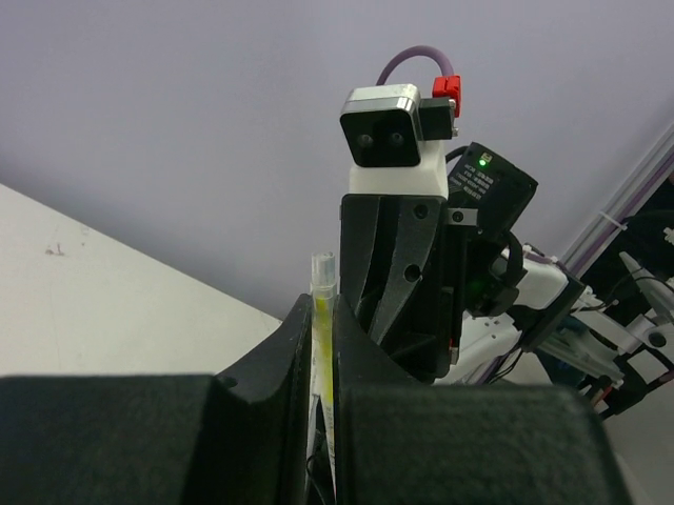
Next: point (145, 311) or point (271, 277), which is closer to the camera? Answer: Point (145, 311).
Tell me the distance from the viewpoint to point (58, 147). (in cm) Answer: Approx. 69.8 centimetres.
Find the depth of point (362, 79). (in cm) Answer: Approx. 62.0 centimetres.
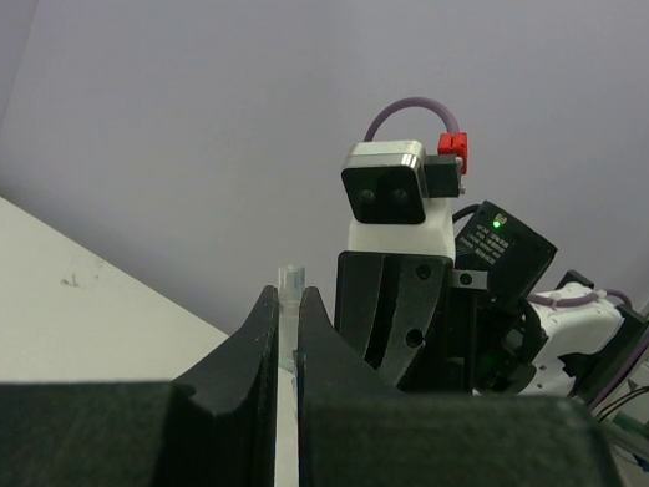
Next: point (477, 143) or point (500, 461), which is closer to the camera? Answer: Point (500, 461).
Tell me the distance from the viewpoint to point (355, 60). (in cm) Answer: Approx. 68.7 centimetres.
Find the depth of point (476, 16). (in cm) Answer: Approx. 64.4 centimetres.
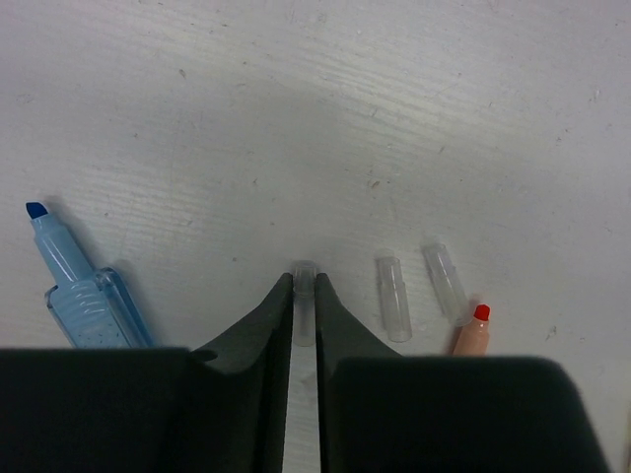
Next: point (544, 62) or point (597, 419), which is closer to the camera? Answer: Point (544, 62).
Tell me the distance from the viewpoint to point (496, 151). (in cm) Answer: Approx. 14.1 centimetres.
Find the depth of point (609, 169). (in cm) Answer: Approx. 14.4 centimetres.
